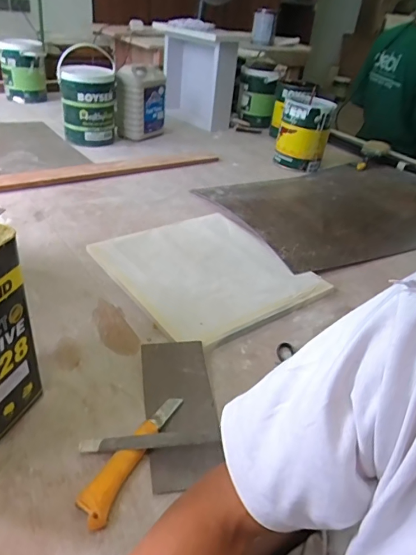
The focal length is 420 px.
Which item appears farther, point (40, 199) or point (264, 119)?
point (264, 119)

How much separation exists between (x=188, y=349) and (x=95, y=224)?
460 millimetres

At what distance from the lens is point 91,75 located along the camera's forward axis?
1.330m

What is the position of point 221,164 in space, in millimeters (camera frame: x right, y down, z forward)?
(45, -368, 1375)

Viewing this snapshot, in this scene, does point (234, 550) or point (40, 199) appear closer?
point (234, 550)

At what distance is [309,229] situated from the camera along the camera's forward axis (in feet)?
3.271

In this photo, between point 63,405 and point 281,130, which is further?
point 281,130

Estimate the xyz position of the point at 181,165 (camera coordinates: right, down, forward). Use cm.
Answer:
(-8.3, -35.7, 134.9)

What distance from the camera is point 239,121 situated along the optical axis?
1.739 meters

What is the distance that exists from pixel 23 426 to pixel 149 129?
1215mm

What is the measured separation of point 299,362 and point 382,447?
0.257 ft

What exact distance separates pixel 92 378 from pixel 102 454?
12.5 centimetres

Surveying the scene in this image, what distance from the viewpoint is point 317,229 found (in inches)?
39.52

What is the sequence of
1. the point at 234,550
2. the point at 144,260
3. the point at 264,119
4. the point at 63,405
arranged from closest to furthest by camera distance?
the point at 234,550 → the point at 63,405 → the point at 144,260 → the point at 264,119

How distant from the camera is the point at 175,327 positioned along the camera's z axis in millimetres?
680

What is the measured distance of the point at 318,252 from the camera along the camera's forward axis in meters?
0.923

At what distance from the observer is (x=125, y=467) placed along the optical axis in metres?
0.476

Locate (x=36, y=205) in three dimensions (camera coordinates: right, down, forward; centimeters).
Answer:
(-40.8, -17.1, 100.3)

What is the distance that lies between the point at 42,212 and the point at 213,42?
37.72 inches

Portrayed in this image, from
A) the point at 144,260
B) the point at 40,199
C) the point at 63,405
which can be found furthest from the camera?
the point at 40,199

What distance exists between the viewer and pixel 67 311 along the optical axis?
0.701 m

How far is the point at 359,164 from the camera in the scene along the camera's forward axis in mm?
1568

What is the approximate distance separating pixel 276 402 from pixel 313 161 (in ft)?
4.197
